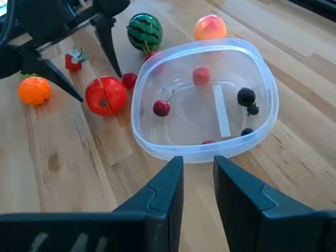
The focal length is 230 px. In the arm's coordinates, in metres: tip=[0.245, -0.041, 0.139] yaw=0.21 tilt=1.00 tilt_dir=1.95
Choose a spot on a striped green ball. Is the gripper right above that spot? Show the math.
Striped green ball: pixel (143, 31)
Spot straight below the gripper: (229, 230)
Offset right in the image: about -0.099 m
Offset up in the image: about 0.299 m
Image right, in the arm's axes = (cos(yaw), sin(yaw)) = (cos(0.21), sin(0.21)) = (0.978, 0.208)
Image up, in the arm's axes = (-sin(yaw), cos(yaw)) = (-0.208, 0.978)
Move = offset right * image right + offset up * image up = -0.099 * (0.978, 0.208) + 0.299 * (-0.208, 0.978) = (-0.159, 0.272) m
Target = tip + move = (0.245, -0.041) + (-0.159, 0.272) = (0.086, 0.231) m
Distance to move = sqrt((-0.159)^2 + 0.272^2) = 0.315 m
Lined up (within 0.02 m)? 0.315 >= 0.02, so no
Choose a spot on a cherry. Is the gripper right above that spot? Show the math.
Cherry: pixel (160, 107)
Spot straight below the gripper: (229, 230)
Offset right in the image: about -0.074 m
Offset up in the image: about 0.160 m
Image right, in the arm's axes = (cos(yaw), sin(yaw)) = (cos(0.21), sin(0.21)) = (0.978, 0.208)
Image up, in the arm's axes = (-sin(yaw), cos(yaw)) = (-0.208, 0.978)
Move = offset right * image right + offset up * image up = -0.074 * (0.978, 0.208) + 0.160 * (-0.208, 0.978) = (-0.106, 0.141) m
Target = tip + move = (0.245, -0.041) + (-0.106, 0.141) = (0.139, 0.100) m
Distance to move = sqrt((-0.106)^2 + 0.141^2) = 0.176 m
Lined up (within 0.02 m)? 0.176 >= 0.02, so no
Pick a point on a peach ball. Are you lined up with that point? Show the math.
Peach ball: pixel (210, 27)
Spot straight below the gripper: (229, 230)
Offset right in the image: about 0.008 m, ignoring height (the point only appears left of the landing spot because of the viewpoint)
Offset up in the image: about 0.292 m
Image right, in the arm's axes = (cos(yaw), sin(yaw)) = (cos(0.21), sin(0.21)) = (0.978, 0.208)
Image up, in the arm's axes = (-sin(yaw), cos(yaw)) = (-0.208, 0.978)
Move = offset right * image right + offset up * image up = 0.008 * (0.978, 0.208) + 0.292 * (-0.208, 0.978) = (-0.053, 0.287) m
Target = tip + move = (0.245, -0.041) + (-0.053, 0.287) = (0.192, 0.246) m
Distance to move = sqrt((-0.053)^2 + 0.287^2) = 0.292 m
Lined up (within 0.02 m)? 0.292 >= 0.02, so no
